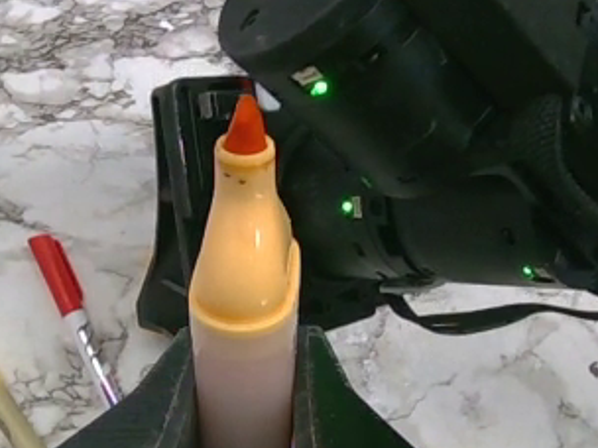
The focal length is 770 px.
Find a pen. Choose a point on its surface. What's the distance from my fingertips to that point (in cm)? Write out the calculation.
Where the fingertips would meet: pixel (254, 345), depth ≈ 14.9 cm
Pen: pixel (244, 281), depth ≈ 9.7 cm
Forward = object depth − fingertip depth = 9.7 − 14.9 = -5.2 cm
Right of the fingertips ≈ 0.1 cm
Down from the fingertips ≈ -1.4 cm
Straight-line distance = √(forward² + right² + down²) = √((-5.2)² + 0.1² + (-1.4)²) = 5.4 cm
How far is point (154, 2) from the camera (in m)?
0.45
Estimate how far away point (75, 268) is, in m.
0.38
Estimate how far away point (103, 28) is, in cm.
43.7
